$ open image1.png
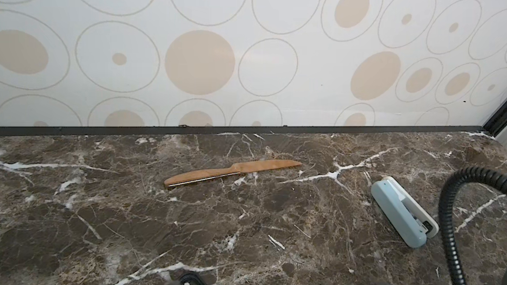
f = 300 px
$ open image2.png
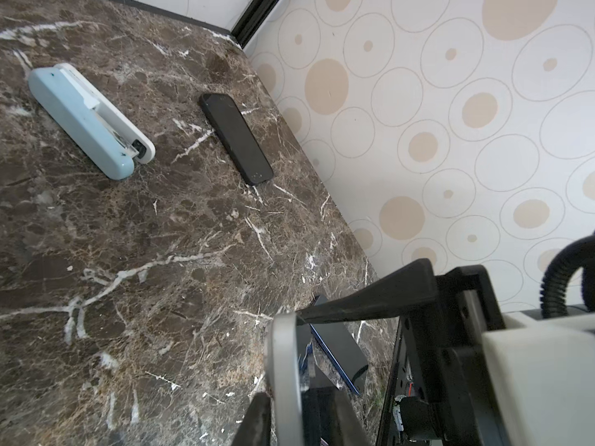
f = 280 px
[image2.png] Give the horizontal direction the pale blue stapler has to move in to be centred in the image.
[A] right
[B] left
A

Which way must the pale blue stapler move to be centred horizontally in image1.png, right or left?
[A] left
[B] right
A

